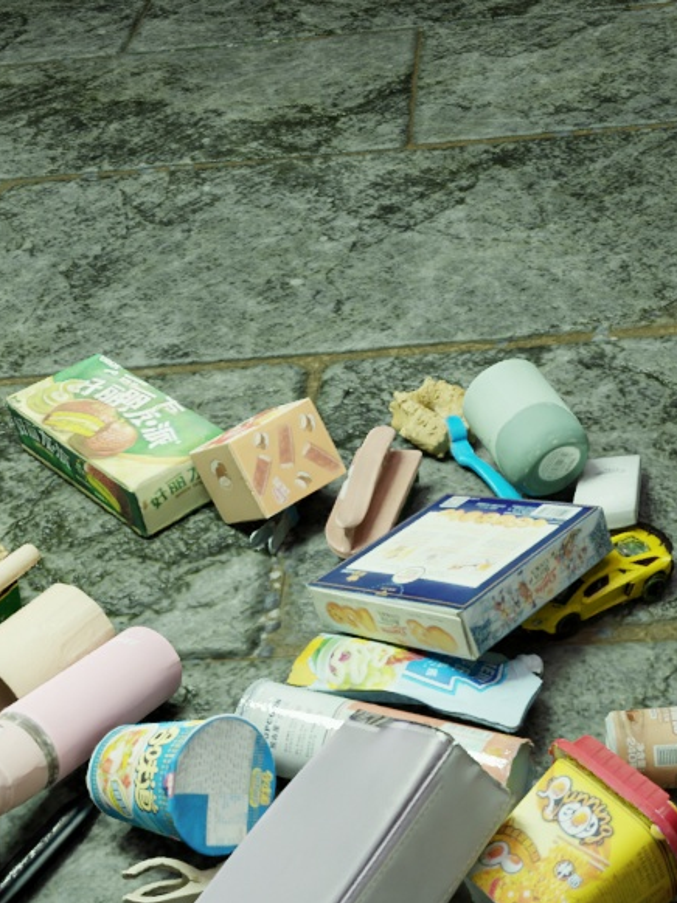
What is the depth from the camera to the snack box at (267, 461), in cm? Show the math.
Opposite edges: (209, 495), (329, 432)
Real size across the view ≈ 12.3 cm
Size in the image = √((329 − 209)² + (495 − 432)²) = 136 px
Focal length ≈ 1420 px
Depth = focal length × real size / size in the image = 1420 × 12.3 / 136 = 128.4 cm
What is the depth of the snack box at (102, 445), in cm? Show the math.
Opposite edges: (41, 379), (208, 502)
Real size across the view ≈ 20.3 cm
Size in the image = √((208 − 41)² + (502 − 379)²) = 207 px
Depth = focal length × real size / size in the image = 1420 × 20.3 / 207 = 139.3 cm
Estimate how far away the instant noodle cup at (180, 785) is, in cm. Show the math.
Opposite edges: (86, 782), (275, 782)
Real size across the view ≈ 13.5 cm
Size in the image = 275 − 86 = 189 px
Depth = focal length × real size / size in the image = 1420 × 13.5 / 189 = 101.4 cm
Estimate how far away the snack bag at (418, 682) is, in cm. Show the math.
Opposite edges: (291, 668), (536, 695)
Real size across the view ≈ 19.2 cm
Size in the image = √((536 − 291)² + (695 − 668)²) = 246 px
Depth = focal length × real size / size in the image = 1420 × 19.2 / 246 = 110.8 cm
